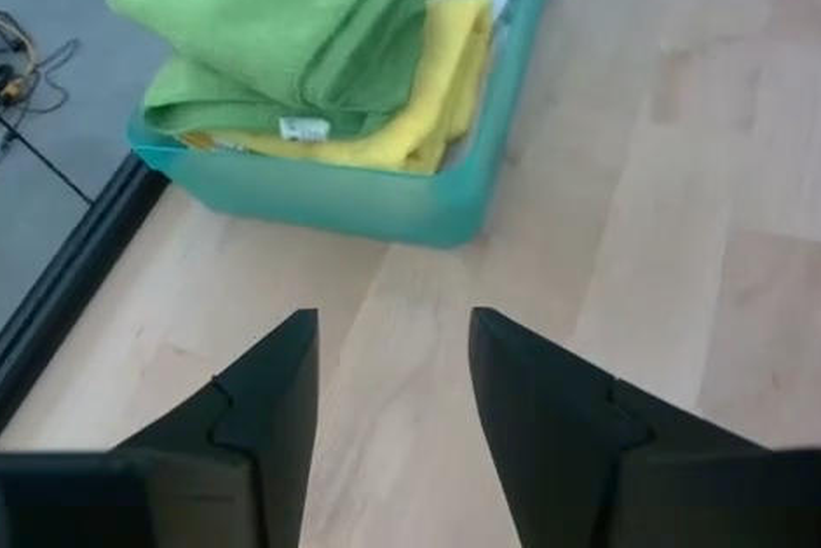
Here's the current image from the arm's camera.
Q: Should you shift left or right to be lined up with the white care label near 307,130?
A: left
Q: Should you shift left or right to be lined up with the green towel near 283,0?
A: left
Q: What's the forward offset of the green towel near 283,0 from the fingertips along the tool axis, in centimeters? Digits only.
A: 19.4
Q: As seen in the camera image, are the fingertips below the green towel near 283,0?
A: yes
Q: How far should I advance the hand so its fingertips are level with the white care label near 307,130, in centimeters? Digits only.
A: 14.5
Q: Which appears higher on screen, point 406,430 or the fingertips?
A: the fingertips
